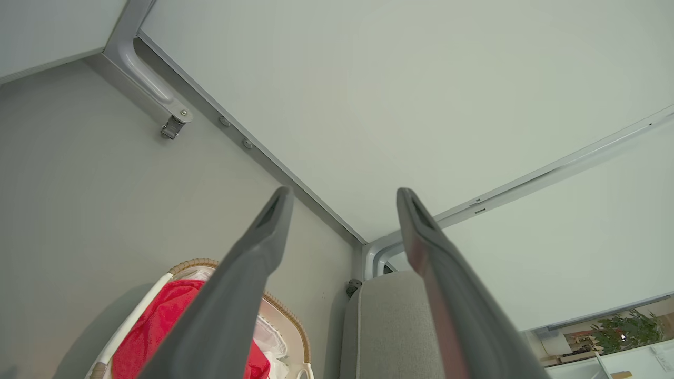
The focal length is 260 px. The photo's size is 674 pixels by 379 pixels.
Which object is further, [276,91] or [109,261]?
[276,91]

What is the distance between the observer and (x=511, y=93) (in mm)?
616

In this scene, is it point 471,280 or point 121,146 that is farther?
point 121,146

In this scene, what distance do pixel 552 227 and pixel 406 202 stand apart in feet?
3.523

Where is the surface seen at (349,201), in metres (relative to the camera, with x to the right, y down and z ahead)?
(0.042, 0.070, 0.867)

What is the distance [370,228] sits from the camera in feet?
3.083

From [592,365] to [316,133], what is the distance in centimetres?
438.8

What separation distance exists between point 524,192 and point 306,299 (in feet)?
2.443

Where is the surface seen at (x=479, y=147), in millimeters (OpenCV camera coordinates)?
(397, -94, 714)

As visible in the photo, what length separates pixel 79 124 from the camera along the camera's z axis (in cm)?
47.2

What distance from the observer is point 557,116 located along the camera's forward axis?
0.639 m

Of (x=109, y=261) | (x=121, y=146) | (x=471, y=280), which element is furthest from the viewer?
(x=121, y=146)

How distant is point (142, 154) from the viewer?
1.787 feet

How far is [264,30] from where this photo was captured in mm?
575

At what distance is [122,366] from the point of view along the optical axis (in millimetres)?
287

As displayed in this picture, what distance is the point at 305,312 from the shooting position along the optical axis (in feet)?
2.280

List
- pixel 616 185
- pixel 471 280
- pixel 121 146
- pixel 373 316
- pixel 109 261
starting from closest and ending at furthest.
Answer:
pixel 471 280, pixel 109 261, pixel 121 146, pixel 373 316, pixel 616 185

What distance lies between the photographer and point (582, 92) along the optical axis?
0.594 meters

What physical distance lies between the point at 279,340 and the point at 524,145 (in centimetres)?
77.8

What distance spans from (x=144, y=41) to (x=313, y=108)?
0.446m

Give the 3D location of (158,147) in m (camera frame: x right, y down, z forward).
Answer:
(-0.415, -0.078, 0.582)

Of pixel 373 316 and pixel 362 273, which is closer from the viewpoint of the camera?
pixel 373 316

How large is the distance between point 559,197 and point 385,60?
2.330ft
